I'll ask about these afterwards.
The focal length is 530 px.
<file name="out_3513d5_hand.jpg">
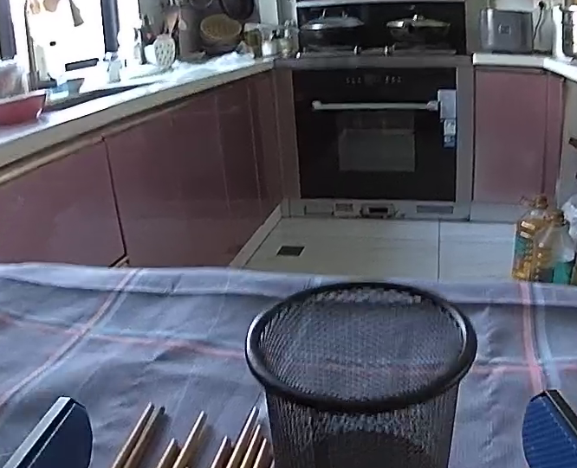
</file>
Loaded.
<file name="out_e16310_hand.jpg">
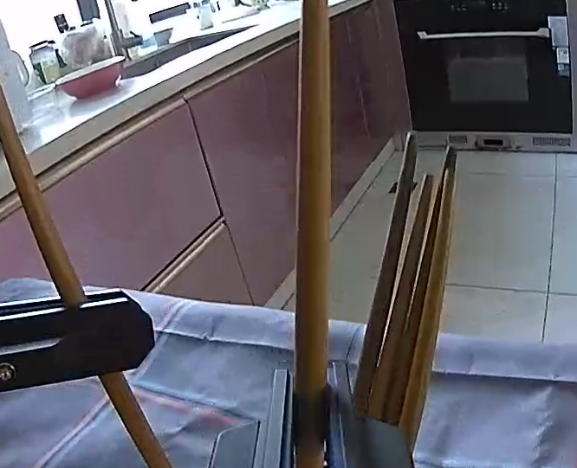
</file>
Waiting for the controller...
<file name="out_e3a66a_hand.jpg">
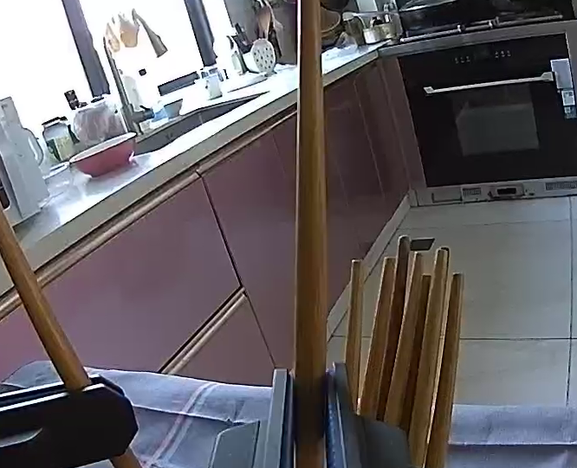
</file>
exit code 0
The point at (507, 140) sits 2.211 metres from the camera.
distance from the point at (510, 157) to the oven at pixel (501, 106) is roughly 0.243 metres
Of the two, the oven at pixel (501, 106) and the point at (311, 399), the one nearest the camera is the point at (311, 399).
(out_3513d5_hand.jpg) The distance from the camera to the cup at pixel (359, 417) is 0.170 metres.
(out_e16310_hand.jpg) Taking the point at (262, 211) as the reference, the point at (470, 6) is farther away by 0.518 metres.
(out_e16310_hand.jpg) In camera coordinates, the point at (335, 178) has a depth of 1.983 metres.
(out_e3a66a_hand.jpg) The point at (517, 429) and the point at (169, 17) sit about 2.318 metres from each other.
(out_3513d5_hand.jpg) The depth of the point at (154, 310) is 0.416 metres.
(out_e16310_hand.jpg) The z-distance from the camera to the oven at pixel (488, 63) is 2.131 metres.
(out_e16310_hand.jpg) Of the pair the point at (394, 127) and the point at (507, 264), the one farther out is the point at (394, 127).
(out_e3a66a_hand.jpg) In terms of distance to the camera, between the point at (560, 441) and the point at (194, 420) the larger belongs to the point at (194, 420).
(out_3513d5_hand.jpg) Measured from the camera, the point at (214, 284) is 0.437 metres away.
